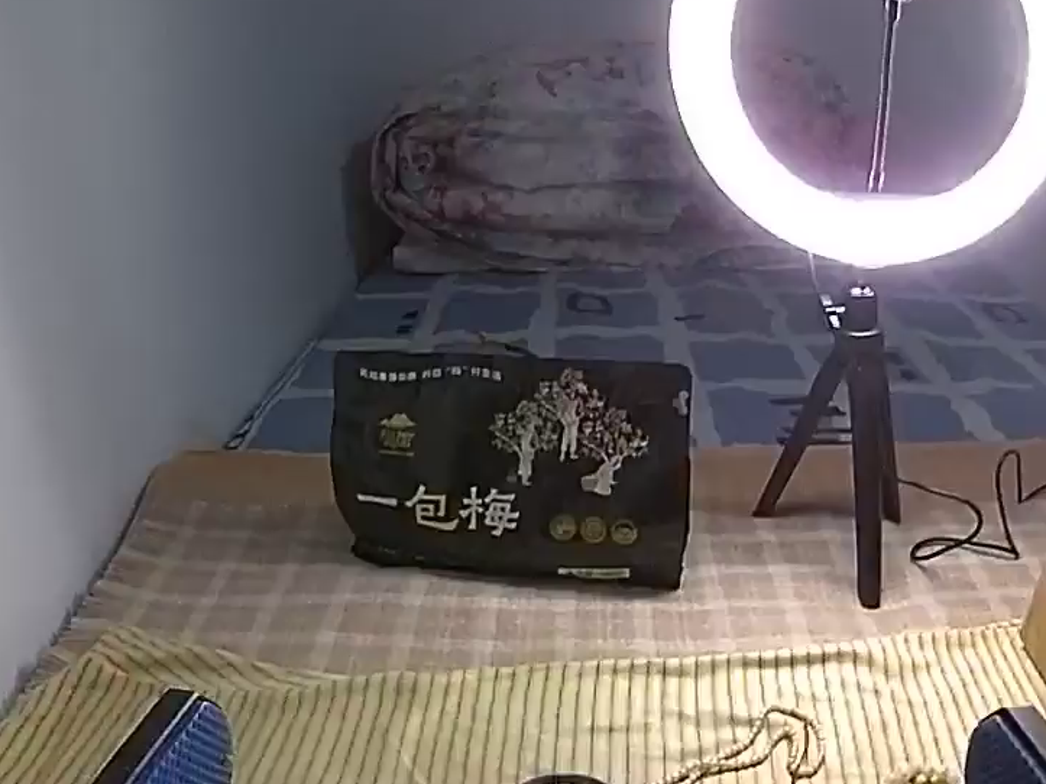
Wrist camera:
Swinging the camera right or left would put the tripod near (x=855, y=365) farther from the centre of view. Which is it?
left

Which way, left or right, should the tripod near (x=855, y=365) be pushed, as seen from the camera, to bring it to the middle of the picture?
left

